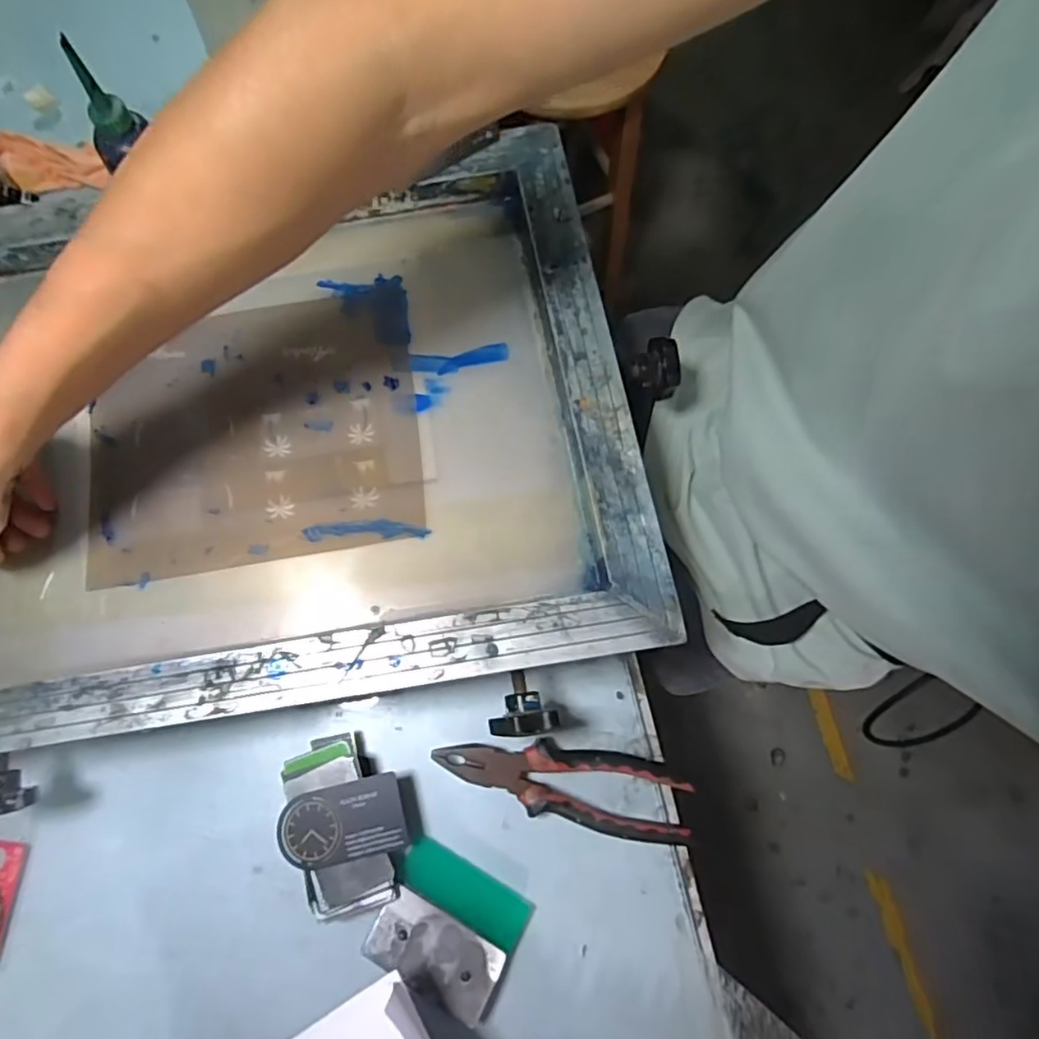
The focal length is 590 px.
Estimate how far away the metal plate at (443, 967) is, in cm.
40.8
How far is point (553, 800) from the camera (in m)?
0.426
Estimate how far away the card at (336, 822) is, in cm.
41.4
